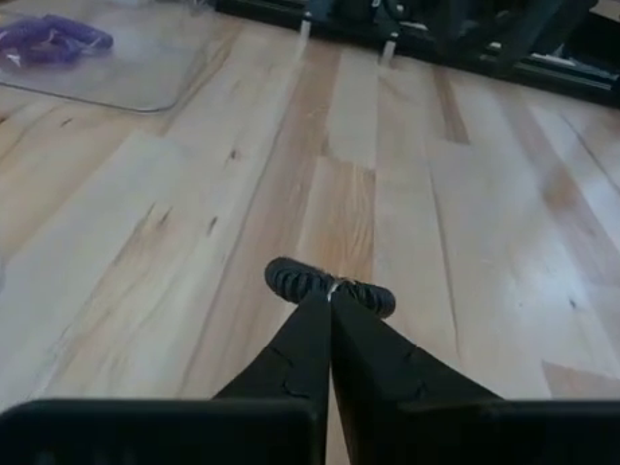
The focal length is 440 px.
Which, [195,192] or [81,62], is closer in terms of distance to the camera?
[195,192]

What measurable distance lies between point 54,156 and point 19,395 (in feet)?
0.53

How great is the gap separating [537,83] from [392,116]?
0.897 feet

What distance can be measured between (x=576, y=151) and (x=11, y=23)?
0.56m

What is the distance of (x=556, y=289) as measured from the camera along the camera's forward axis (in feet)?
0.88

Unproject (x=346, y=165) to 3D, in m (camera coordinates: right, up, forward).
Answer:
(0.027, 0.050, 0.327)

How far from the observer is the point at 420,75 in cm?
51.8

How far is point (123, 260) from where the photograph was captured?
213 millimetres

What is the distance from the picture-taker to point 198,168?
0.29 m

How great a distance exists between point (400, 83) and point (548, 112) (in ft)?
0.59

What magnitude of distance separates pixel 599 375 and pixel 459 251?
9.6 cm

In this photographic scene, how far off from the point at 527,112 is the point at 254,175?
360 mm

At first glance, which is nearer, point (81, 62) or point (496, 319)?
point (496, 319)

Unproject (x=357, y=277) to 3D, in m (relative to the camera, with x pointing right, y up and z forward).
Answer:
(0.025, -0.025, 0.239)

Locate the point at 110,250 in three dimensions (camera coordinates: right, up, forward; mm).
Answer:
(-101, -9, 216)

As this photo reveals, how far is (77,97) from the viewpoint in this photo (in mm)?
322

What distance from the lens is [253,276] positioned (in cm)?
22.4

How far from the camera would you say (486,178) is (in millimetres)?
357

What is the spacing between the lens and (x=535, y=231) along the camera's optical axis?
311 mm

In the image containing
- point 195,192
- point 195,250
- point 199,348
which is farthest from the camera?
point 195,192

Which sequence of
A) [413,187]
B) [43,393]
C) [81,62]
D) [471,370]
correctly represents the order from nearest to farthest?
[43,393] < [471,370] < [413,187] < [81,62]

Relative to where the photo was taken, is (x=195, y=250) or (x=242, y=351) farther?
(x=195, y=250)

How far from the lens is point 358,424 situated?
0.08 m
